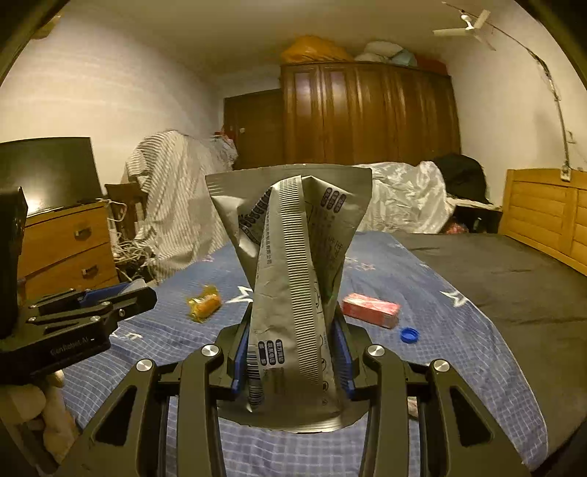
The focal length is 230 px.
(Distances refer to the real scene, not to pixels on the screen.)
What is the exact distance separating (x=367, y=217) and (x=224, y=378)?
5.475 ft

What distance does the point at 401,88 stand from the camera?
1699 mm

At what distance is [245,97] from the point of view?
247.1cm

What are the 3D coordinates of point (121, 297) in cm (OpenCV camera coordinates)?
(-12.9, 3.5, 13.1)

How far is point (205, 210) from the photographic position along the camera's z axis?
1717mm

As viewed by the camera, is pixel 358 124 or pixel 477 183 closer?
pixel 477 183

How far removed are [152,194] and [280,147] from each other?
1737 mm

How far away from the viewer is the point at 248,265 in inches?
4.21

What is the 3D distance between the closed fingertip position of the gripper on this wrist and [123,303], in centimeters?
12.7

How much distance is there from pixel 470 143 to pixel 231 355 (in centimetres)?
256.9

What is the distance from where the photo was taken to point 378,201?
156.1 centimetres

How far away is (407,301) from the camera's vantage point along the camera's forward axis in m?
0.54

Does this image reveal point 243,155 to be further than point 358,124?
Yes

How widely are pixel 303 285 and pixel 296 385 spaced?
0.04 metres

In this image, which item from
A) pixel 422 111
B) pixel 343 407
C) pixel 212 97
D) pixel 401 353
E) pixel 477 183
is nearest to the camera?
pixel 343 407

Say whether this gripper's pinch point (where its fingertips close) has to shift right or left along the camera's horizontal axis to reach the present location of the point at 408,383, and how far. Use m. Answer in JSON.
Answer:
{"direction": "right", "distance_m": 0.039}

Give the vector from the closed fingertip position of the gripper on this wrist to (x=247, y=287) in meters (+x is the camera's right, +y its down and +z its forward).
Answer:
(-0.133, 0.066, 0.513)

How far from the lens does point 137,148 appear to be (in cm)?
135.9

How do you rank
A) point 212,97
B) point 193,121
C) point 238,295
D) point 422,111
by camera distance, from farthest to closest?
point 212,97
point 193,121
point 422,111
point 238,295

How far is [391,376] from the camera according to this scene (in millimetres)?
62

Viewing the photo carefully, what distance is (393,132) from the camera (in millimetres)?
1859

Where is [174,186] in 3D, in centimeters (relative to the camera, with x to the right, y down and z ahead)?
(-85.2, -46.6, 141.3)

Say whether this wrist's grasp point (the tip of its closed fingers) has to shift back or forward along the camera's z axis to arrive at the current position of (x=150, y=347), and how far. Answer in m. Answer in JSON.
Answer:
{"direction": "forward", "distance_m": 0.213}

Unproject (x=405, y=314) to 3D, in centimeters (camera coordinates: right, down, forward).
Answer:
(26.8, 14.9, 47.7)

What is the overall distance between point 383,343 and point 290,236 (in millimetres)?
390

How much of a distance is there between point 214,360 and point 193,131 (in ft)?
8.93

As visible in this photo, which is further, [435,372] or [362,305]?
[362,305]
